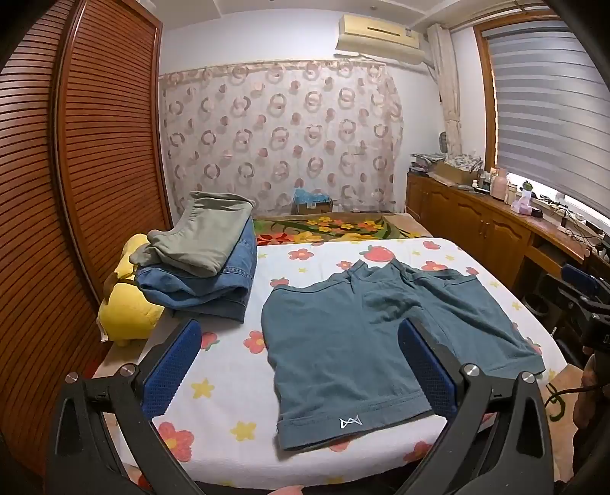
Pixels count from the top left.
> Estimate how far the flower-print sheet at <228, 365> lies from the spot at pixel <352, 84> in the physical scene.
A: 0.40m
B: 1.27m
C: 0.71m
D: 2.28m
D
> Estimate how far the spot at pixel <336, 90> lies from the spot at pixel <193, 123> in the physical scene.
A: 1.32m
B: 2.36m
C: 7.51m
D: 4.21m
A
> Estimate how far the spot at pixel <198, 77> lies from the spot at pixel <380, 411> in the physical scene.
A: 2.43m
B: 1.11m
A
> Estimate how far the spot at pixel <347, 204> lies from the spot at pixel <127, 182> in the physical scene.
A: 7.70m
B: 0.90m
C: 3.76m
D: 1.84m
D
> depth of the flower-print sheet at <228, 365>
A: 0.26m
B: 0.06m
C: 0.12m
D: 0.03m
A
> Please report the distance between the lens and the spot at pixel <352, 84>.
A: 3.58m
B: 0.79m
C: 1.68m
C
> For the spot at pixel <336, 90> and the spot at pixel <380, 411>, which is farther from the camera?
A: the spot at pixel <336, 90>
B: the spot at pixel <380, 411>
A
